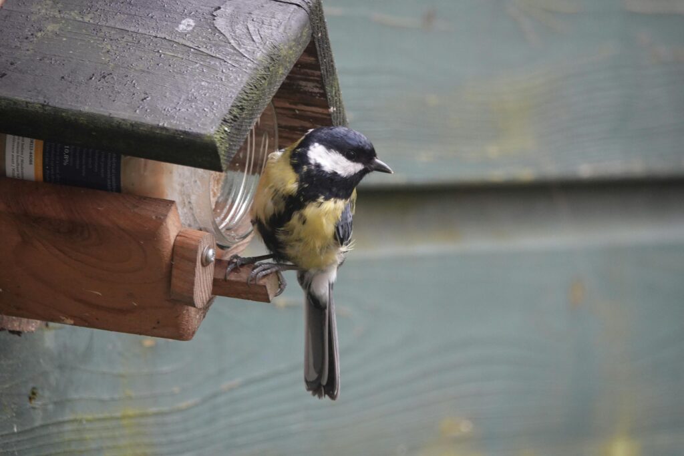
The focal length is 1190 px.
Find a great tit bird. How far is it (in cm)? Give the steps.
Pixel: (312, 231)
Edge pixels: (308, 389), (314, 129)
Size in the image = sqrt((314 - 308)^2 + (389 - 129)^2) = 260 px
True size: about 12.2 cm
Distance = focal length * true size / size in the image = 1190 * 12.2 / 260 = 55.8 cm
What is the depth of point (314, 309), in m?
0.61
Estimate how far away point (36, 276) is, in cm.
45.5
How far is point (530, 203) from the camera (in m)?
0.72
